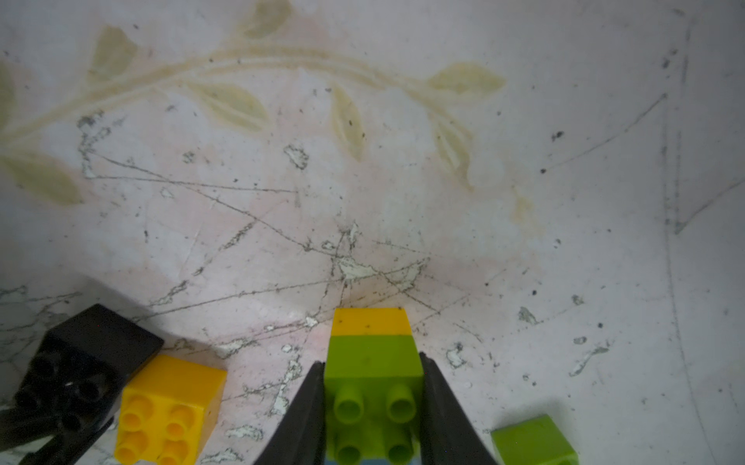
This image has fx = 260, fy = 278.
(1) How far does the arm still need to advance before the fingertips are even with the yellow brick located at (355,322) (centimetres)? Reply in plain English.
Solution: The fingertips would draw even with the yellow brick located at (355,322) after a forward move of 1.8 centimetres.
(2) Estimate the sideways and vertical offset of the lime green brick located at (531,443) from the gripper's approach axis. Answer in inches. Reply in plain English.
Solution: Aligning the claw with the lime green brick located at (531,443) in gripper coordinates takes 3.1 inches right and 2.2 inches down.
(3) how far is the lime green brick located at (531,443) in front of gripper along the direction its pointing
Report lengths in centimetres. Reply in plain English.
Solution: Counting only the direction the gripper points, the lime green brick located at (531,443) is ahead of the jaw tips by 0.8 centimetres.
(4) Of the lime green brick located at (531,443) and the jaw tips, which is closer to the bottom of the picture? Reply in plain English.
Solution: The lime green brick located at (531,443) is closer to the bottom edge than the jaw tips.
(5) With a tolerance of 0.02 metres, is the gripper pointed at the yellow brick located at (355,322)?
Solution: yep
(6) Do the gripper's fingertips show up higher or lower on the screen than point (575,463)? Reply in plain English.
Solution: In the picture, the gripper's fingertips appear higher than point (575,463).
